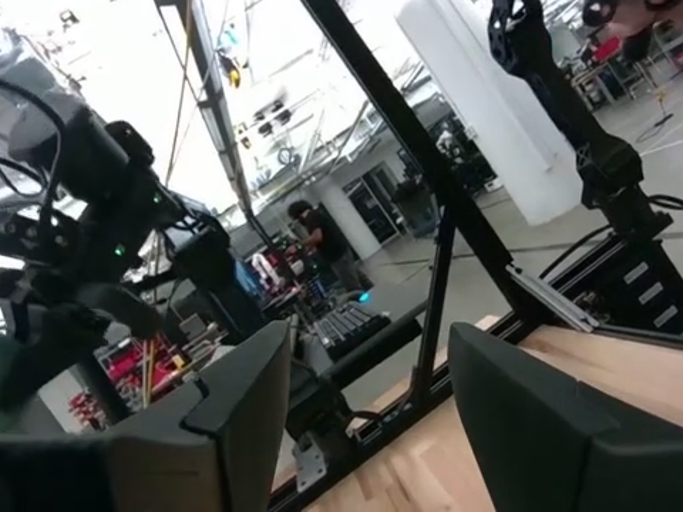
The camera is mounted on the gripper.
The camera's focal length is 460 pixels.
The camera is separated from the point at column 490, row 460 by 9 centimetres.
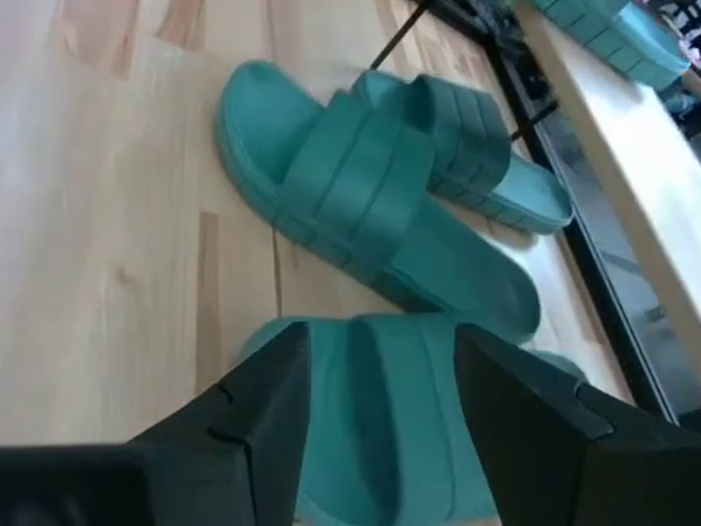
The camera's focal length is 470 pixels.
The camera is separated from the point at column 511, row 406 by 8 centimetres.
